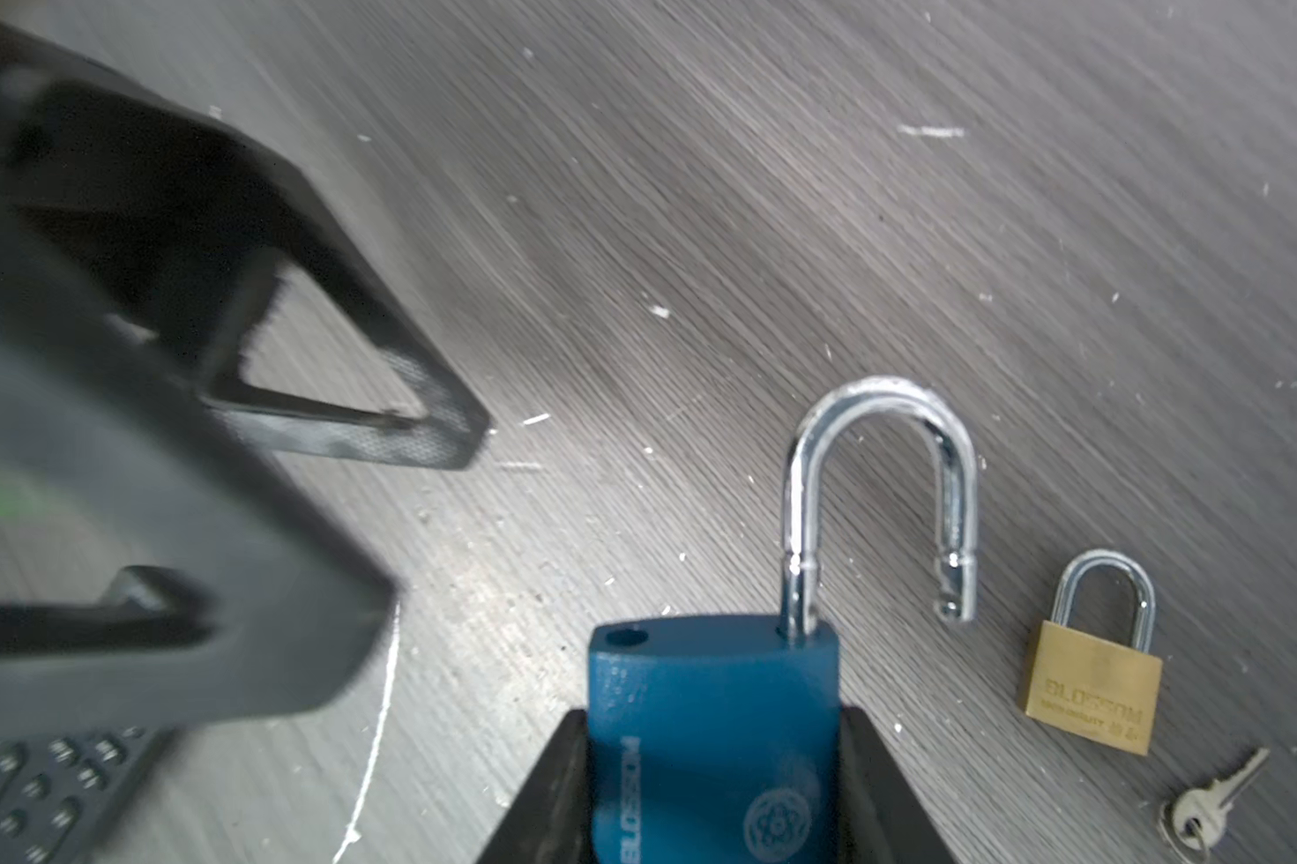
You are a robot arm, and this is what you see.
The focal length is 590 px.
Of the blue padlock at pixel <713, 693> and the brass padlock at pixel <1090, 686>, the lower depth value goes to the blue padlock.
Side to side, the width of the brass padlock at pixel <1090, 686> is about 0.035 meters.
The blue padlock at pixel <713, 693> and the brass padlock at pixel <1090, 686> are 0.156 meters apart.
